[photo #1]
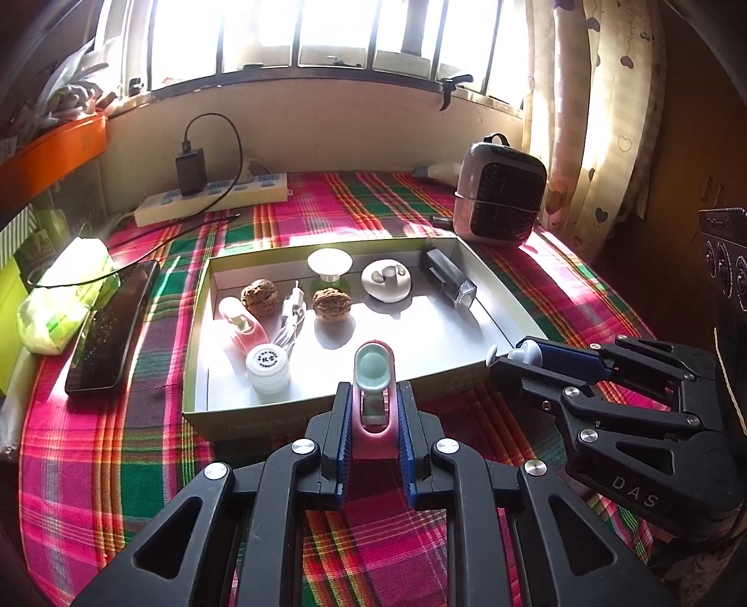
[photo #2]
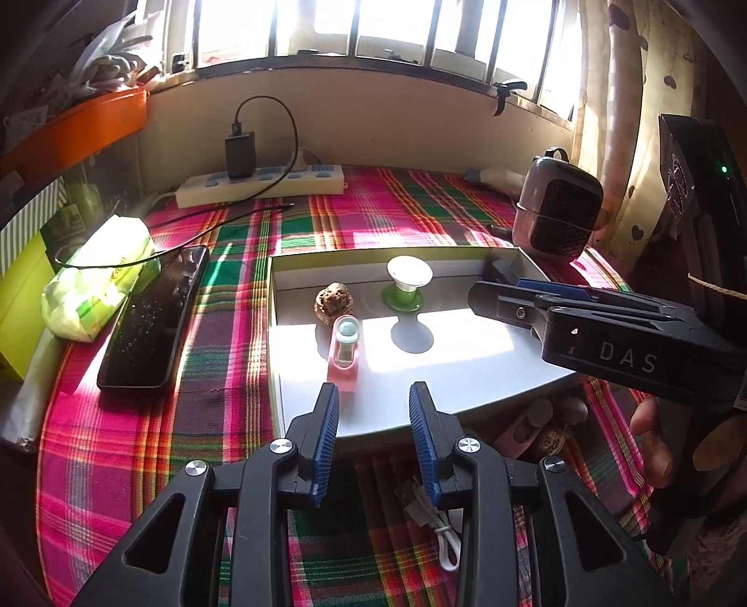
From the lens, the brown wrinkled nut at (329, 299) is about 19.1 cm away.
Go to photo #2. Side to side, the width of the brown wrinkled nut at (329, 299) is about 2.6 cm.
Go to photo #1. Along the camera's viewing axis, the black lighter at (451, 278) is 24.1 cm out.
